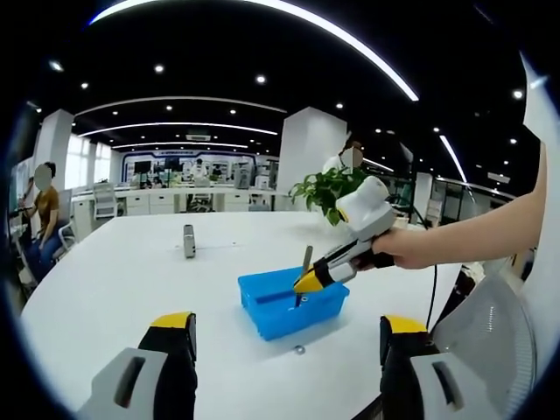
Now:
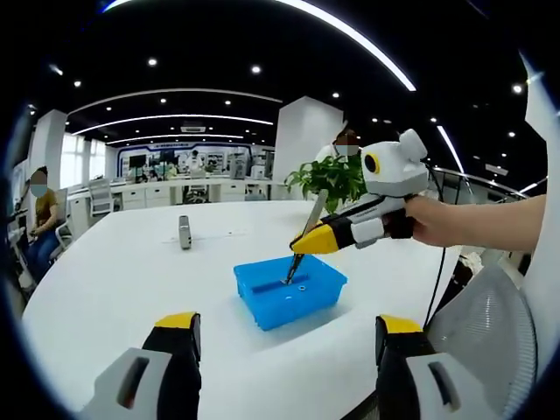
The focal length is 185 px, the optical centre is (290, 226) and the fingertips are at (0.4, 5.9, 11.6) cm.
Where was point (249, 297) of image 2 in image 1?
[253, 307]
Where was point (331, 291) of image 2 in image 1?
[333, 303]
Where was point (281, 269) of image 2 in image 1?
[284, 280]
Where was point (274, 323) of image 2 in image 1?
[277, 333]
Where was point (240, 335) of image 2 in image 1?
[243, 343]
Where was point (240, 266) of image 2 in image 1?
[244, 277]
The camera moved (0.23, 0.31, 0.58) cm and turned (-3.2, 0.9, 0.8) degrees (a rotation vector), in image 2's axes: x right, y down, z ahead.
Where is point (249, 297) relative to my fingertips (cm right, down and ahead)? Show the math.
Same point in image 1: (253, 307)
Lens distortion: small
Without the rotation = (253, 307) rotated by (3.2, -0.9, -0.8) degrees = (252, 296)
Parallax in x = 252 − 249 = 3 px, too small to triangulate
Depth by eye ≈ 23.7 cm
Right of the camera ≈ -5.6 cm
Down from the camera ≈ 9.7 cm
From the fingertips = (right, down, depth) − fingertips = (-5.6, 9.7, 23.7) − (0.4, 5.9, 11.6) = (-6.0, 3.8, 12.1) cm
Between the fingers? no
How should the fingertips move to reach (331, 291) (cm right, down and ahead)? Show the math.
Same point in image 1: (333, 303)
Lens distortion: small
Without the rotation = (333, 303) rotated by (3.2, -0.9, -0.8) degrees = (330, 290)
Parallax in x = 330 − 331 = -1 px, too small to triangulate
Depth by eye ≈ 28.3 cm
Right of the camera ≈ 6.6 cm
Down from the camera ≈ 10.6 cm
From the fingertips = (right, down, depth) − fingertips = (6.6, 10.6, 28.3) − (0.4, 5.9, 11.6) = (6.2, 4.7, 16.7) cm
Between the fingers? no
